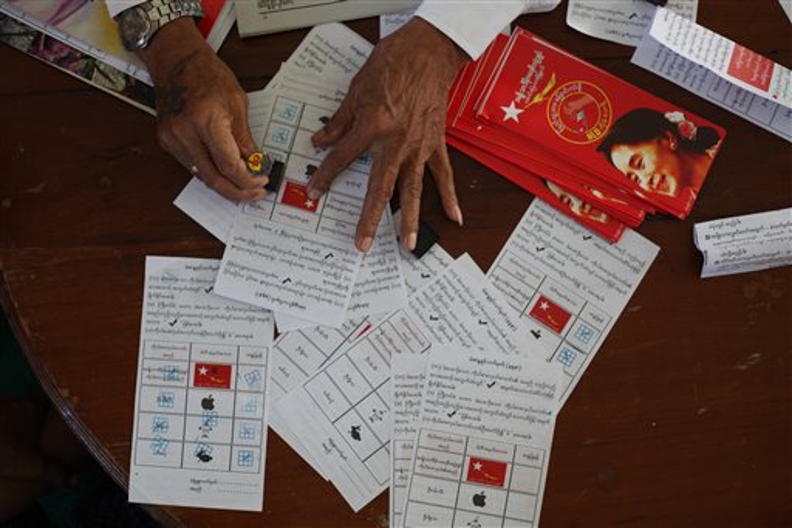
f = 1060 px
How much does the stack of red pamphlet at (580,135) measure along its longest side? Use millimetres.
~215 mm
